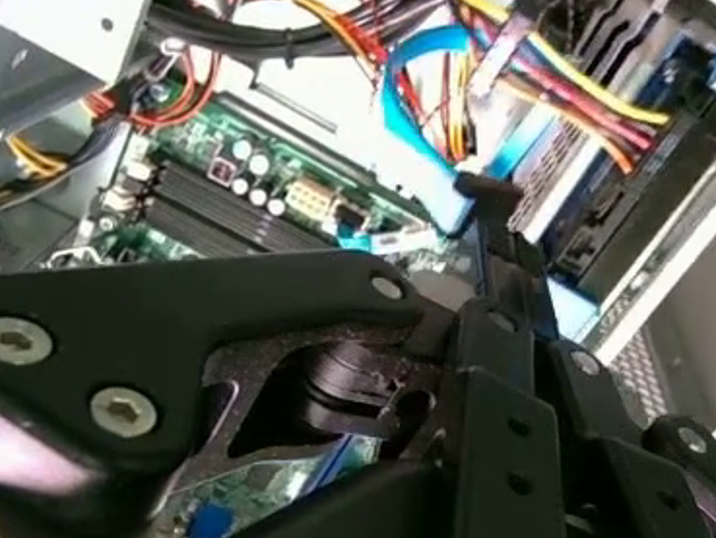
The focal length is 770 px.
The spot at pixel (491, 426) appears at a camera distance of 8.9 centimetres.
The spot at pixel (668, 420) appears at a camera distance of 12.0 centimetres.
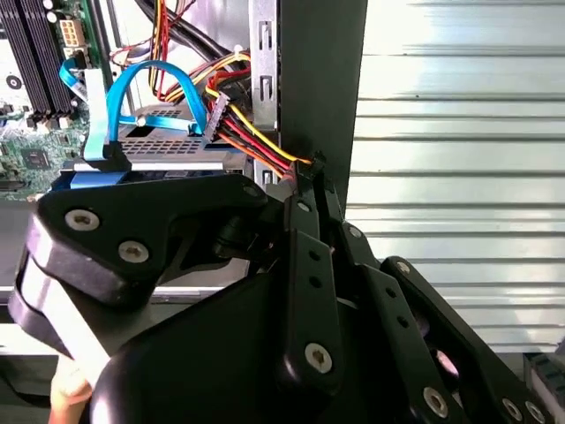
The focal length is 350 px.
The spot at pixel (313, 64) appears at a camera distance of 15.1 centimetres.
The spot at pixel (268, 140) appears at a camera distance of 16.2 centimetres.
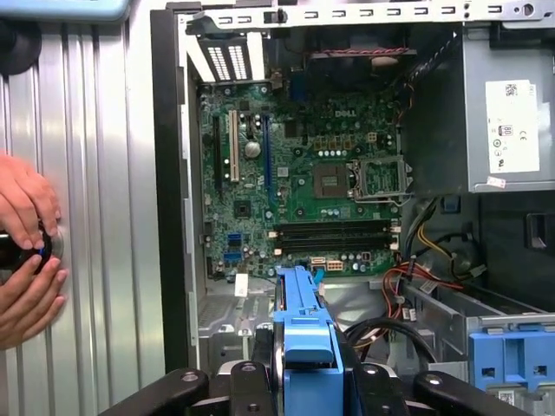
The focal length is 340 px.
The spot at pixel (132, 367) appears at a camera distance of 44.8 centimetres.
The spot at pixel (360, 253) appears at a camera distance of 42.9 centimetres.
